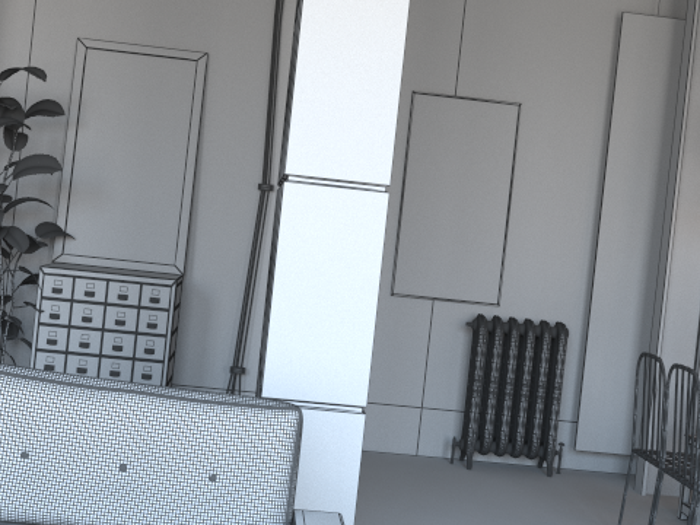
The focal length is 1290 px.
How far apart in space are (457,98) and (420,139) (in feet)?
1.17

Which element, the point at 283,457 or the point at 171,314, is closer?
the point at 283,457

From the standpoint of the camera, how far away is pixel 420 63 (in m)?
8.36

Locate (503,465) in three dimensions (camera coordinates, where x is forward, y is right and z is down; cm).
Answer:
(839, 100, 132)

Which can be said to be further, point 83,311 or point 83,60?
point 83,60

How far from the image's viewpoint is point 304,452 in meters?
4.76

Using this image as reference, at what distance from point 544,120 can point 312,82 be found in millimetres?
3989

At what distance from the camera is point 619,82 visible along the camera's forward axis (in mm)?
8280

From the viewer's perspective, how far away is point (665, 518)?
7246 mm

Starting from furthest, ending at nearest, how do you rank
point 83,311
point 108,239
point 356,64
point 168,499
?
point 108,239
point 83,311
point 356,64
point 168,499

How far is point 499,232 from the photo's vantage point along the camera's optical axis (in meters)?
8.43

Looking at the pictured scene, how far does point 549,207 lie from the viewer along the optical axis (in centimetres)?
845

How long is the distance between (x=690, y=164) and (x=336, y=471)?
4012 mm

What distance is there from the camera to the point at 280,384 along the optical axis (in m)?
4.75

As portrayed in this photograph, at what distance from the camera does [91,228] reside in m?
8.13

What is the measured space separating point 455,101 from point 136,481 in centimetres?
509

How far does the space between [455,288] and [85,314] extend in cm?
238

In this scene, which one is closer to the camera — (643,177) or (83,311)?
(83,311)

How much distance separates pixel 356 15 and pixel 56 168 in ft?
10.3

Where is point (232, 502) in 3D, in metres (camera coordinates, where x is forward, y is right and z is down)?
(3.75, -0.34, 0.69)

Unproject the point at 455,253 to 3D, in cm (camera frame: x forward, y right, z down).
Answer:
(842, 69, -6)

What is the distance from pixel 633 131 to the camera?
830 cm

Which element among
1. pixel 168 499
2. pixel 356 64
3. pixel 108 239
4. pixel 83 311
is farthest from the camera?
pixel 108 239
